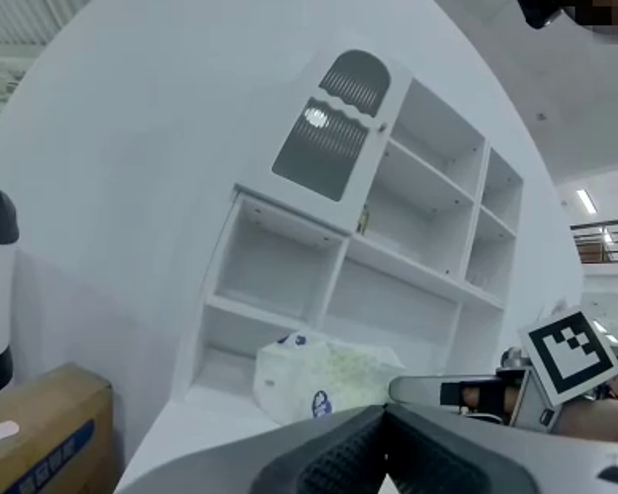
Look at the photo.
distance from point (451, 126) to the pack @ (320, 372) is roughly 1017 millimeters
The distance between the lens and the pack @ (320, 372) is 183 millimeters.
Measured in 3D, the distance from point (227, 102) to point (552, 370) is 1064 millimeters.
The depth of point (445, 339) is 888 millimeters.
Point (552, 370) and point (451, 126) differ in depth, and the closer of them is point (552, 370).
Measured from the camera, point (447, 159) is 956 millimeters away.
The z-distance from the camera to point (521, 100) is 3120 millimeters.
